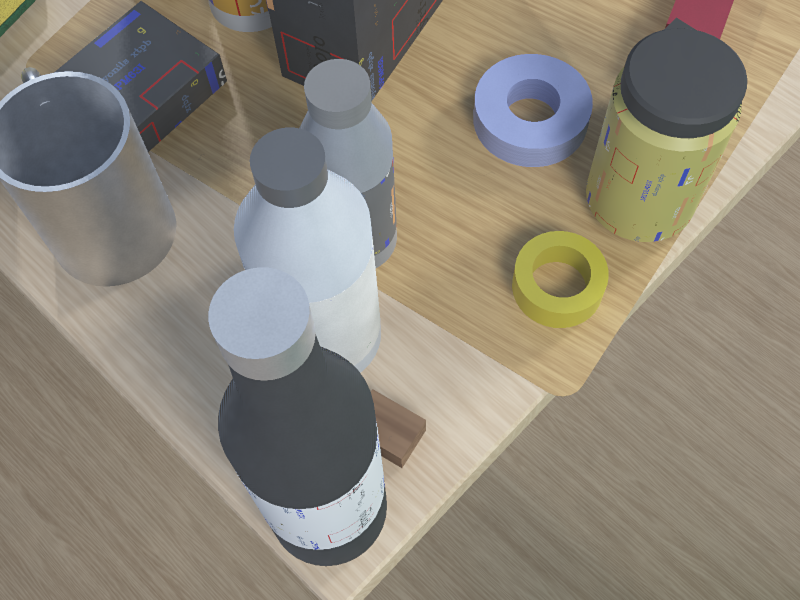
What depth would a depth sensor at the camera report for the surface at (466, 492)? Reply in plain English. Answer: 1.433 m.
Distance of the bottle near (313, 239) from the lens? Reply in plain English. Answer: That's 0.404 m.
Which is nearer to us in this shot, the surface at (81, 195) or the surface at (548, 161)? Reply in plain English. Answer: It looks like the surface at (81, 195) is nearer.
